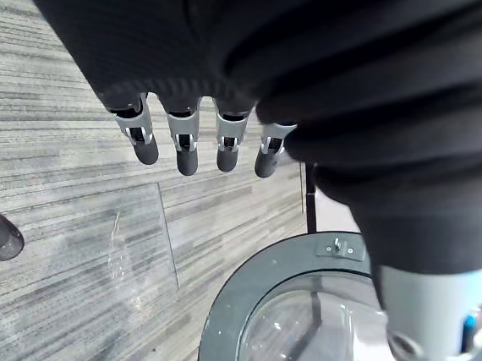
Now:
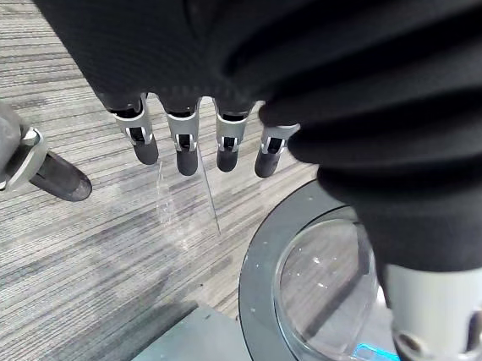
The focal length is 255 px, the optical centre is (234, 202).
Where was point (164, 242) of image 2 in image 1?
[113, 301]
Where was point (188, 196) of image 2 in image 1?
[146, 249]
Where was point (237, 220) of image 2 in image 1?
[198, 272]
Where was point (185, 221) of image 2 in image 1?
[141, 276]
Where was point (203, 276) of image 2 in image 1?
[156, 338]
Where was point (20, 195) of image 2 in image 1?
out of view
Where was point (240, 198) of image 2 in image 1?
[201, 251]
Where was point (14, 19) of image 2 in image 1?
out of view
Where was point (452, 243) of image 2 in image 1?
on the gripper
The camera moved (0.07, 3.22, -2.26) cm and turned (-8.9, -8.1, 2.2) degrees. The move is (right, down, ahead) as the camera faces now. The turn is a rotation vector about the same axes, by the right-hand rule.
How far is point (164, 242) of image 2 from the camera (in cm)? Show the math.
In image 1: (113, 301)
Lens distortion: small
Corrected for the turn = (113, 301) rotated by (8.9, 8.1, -2.2) degrees = (162, 257)
Parallax in y = 257 - 242 = 15 px
Pixels from centre = 257 - 202 = 55 px
Depth = (focal length * move down - pixels from centre * move ahead) / parallax = (255 * 3.22 - 55 * (-2.26)) / 15 = (821.1 - (-124.3)) / 15 = 945.4 / 15 = 63.0 cm
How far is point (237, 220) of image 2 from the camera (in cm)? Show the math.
In image 1: (198, 272)
Lens distortion: small
Corrected for the turn = (198, 272) rotated by (8.9, 8.1, -2.2) degrees = (237, 231)
Parallax in y = 231 - 220 = 11 px
Pixels from centre = 231 - 202 = 29 px
Depth = (focal length * move down - pixels from centre * move ahead) / parallax = (255 * 3.22 - 29 * (-2.26)) / 11 = (821.1 - (-65.54)) / 11 = 886.64 / 11 = 80.6 cm
